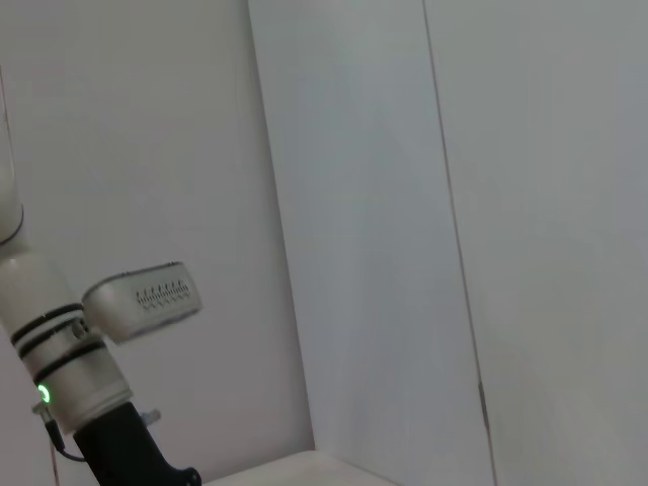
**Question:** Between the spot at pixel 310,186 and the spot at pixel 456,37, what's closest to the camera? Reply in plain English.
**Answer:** Of the spot at pixel 456,37 and the spot at pixel 310,186, the one nearer the lens is the spot at pixel 456,37.

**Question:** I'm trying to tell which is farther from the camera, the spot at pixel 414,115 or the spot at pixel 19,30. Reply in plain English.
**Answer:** Of the spot at pixel 414,115 and the spot at pixel 19,30, the more distant from the viewpoint is the spot at pixel 19,30.

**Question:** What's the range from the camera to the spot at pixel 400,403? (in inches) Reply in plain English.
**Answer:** In this image, the depth of the spot at pixel 400,403 is roughly 31.0 in.

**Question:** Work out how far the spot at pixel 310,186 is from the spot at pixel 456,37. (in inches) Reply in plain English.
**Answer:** The distance from the spot at pixel 310,186 to the spot at pixel 456,37 is 13.5 in.

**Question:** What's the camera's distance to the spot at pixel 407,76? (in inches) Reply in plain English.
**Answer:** The spot at pixel 407,76 sits 27.4 in from the camera.

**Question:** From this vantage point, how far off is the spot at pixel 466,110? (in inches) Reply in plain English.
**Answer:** Looking through the camera, the spot at pixel 466,110 is about 24.6 in away.

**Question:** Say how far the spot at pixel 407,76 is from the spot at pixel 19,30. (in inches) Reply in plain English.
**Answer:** A string stretched from the spot at pixel 407,76 to the spot at pixel 19,30 would measure 20.5 in.

